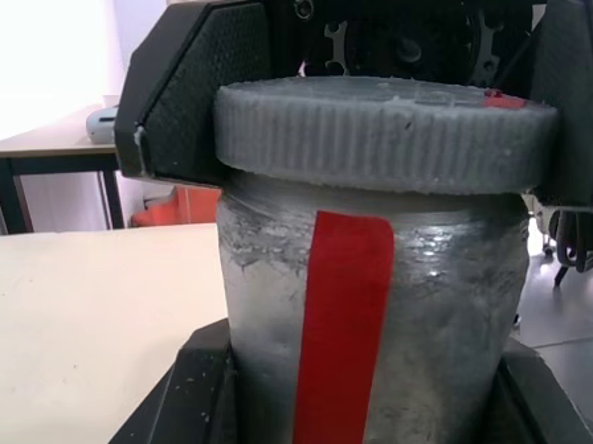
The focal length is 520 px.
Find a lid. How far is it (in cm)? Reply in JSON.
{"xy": [387, 134], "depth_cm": 5.6}
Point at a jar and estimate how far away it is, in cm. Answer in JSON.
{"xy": [367, 419], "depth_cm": 6.9}
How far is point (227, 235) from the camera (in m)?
0.070
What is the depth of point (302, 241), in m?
0.062
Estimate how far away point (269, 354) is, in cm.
7.1
